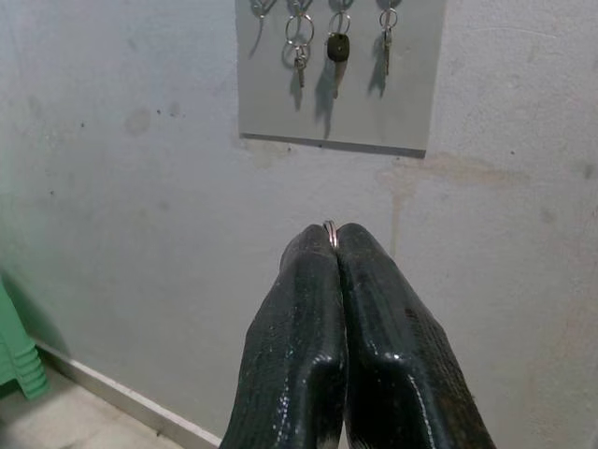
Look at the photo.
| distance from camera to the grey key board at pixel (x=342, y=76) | 48.5 cm. |
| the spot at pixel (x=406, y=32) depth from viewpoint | 43.5 cm. |
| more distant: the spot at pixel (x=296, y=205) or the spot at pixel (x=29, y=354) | The spot at pixel (x=29, y=354). |
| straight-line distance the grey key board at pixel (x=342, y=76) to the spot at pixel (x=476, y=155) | 19.1 cm. |
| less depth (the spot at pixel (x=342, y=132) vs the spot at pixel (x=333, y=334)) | The spot at pixel (x=333, y=334). |
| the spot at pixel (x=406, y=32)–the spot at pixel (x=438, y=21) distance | 3.5 cm. |
